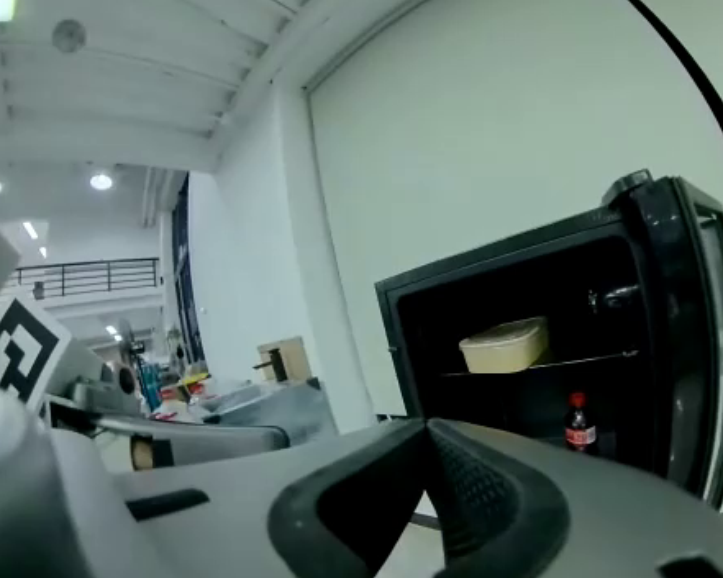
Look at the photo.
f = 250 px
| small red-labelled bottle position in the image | (581, 423) |
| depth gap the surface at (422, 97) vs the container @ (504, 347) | 663 mm |
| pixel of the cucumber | not in the image |
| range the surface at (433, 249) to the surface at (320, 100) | 1351 mm |
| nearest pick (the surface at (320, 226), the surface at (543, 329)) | the surface at (543, 329) |
